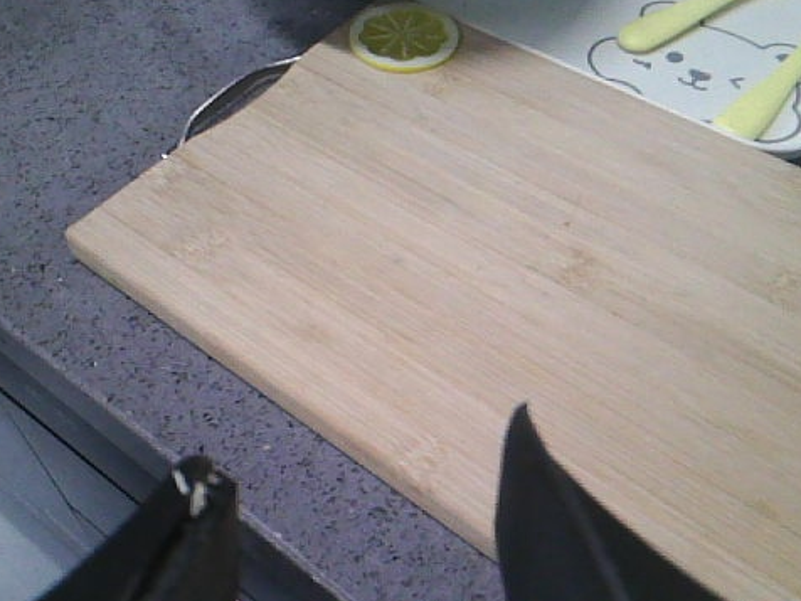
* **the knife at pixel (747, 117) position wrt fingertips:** 197 mm to the right; 2 mm up; 325 mm forward
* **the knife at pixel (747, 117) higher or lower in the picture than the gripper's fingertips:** higher
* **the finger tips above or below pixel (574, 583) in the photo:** above
